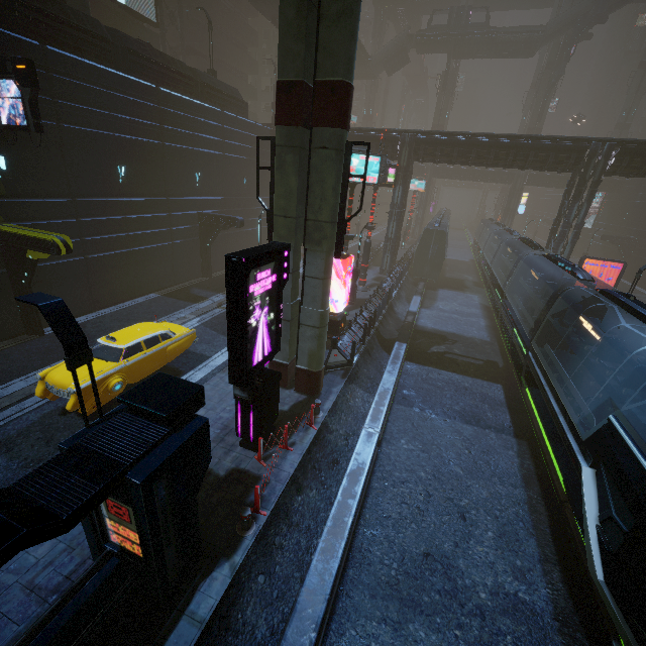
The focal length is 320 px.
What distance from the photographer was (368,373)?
16031mm

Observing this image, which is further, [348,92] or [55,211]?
[55,211]

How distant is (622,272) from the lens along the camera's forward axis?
2031cm

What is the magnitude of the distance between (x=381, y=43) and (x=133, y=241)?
73685 millimetres

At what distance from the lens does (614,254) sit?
4362 centimetres

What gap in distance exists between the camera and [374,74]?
5656cm

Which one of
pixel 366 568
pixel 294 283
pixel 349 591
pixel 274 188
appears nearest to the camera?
pixel 349 591

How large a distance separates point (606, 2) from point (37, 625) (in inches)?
2843

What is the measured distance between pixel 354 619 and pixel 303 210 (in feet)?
36.1

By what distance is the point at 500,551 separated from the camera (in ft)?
29.0

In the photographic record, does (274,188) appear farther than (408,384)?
No

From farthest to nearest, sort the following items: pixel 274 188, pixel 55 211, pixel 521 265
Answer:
1. pixel 521 265
2. pixel 55 211
3. pixel 274 188

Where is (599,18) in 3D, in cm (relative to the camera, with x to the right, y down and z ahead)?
(3686, -4063, 4312)

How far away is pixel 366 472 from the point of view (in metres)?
9.97

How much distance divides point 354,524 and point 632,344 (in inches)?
415

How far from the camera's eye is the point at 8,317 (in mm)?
14469

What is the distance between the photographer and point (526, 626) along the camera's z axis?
7.34 meters

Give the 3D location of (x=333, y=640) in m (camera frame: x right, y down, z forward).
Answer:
(0.22, 6.69, 6.81)

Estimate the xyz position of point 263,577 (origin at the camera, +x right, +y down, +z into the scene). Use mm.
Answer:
(-1346, 5810, 7363)

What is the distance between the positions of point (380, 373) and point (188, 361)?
9.20 m

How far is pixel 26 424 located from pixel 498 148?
3171 centimetres

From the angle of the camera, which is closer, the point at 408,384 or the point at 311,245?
the point at 311,245

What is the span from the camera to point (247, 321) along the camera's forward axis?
7895mm
